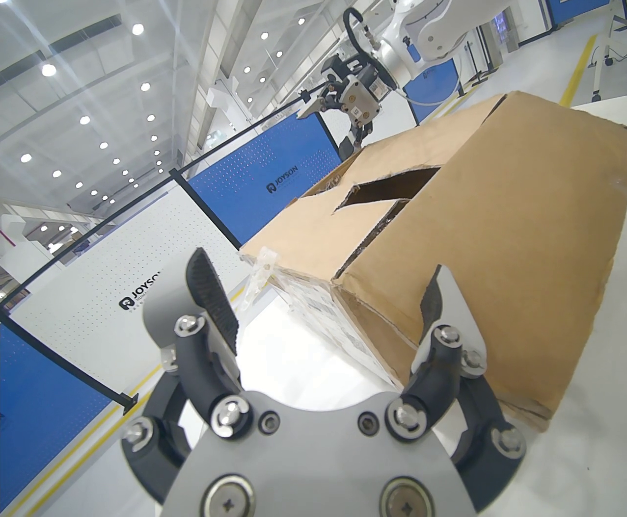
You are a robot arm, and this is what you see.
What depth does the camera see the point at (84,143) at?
4.14 metres.
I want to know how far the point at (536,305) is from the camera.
0.13 metres.
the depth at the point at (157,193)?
1.82 metres.
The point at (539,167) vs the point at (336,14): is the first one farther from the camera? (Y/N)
N.
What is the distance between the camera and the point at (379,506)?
0.04 metres.
